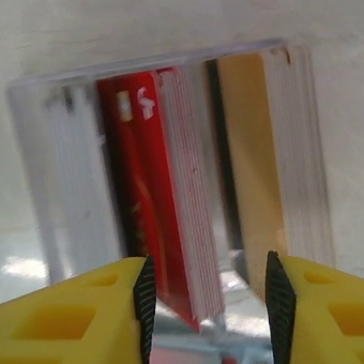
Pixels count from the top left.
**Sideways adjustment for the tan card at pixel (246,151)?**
right by 1.1 centimetres

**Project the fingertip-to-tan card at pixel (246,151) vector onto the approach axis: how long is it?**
4.3 centimetres

